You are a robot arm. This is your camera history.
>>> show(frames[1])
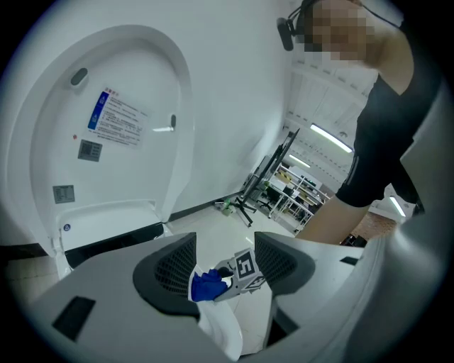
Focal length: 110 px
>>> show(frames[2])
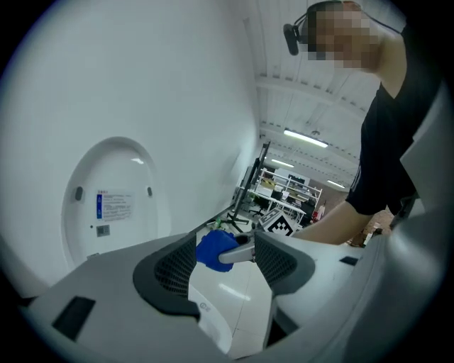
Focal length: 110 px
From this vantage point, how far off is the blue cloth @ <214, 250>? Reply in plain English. The depth of the blue cloth @ <214, 250> is 21.1 cm.
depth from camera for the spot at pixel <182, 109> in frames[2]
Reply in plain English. The picture puts the spot at pixel <182, 109> in frames[2] at a depth of 54.4 cm.
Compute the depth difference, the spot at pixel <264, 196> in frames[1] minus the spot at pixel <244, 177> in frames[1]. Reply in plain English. The depth gap between the spot at pixel <244, 177> in frames[1] and the farther spot at pixel <264, 196> in frames[1] is 83.4 cm.
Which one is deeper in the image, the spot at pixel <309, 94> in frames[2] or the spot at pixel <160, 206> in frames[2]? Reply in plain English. Given the spot at pixel <160, 206> in frames[2] and the spot at pixel <309, 94> in frames[2], the farther one from the lens is the spot at pixel <309, 94> in frames[2].
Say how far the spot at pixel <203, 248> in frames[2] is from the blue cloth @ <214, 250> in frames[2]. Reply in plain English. As the crow flies, the spot at pixel <203, 248> in frames[2] to the blue cloth @ <214, 250> in frames[2] is 2.5 cm.
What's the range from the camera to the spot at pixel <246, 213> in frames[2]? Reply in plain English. From where the picture was taken, the spot at pixel <246, 213> in frames[2] is about 299.6 cm away.
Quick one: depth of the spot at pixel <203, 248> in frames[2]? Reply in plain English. The spot at pixel <203, 248> in frames[2] appears at a camera distance of 21.2 cm.
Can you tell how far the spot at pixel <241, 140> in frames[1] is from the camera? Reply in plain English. In camera coordinates, the spot at pixel <241, 140> in frames[1] has a depth of 114.9 cm.
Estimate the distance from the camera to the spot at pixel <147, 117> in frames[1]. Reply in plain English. Looking through the camera, the spot at pixel <147, 117> in frames[1] is about 21.9 cm away.
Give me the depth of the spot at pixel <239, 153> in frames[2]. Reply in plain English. The distance between the lens and the spot at pixel <239, 153> in frames[2] is 192.3 cm.
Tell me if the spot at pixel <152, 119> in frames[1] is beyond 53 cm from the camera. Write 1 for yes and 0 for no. 0
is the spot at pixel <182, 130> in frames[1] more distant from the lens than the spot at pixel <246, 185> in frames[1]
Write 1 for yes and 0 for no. 0
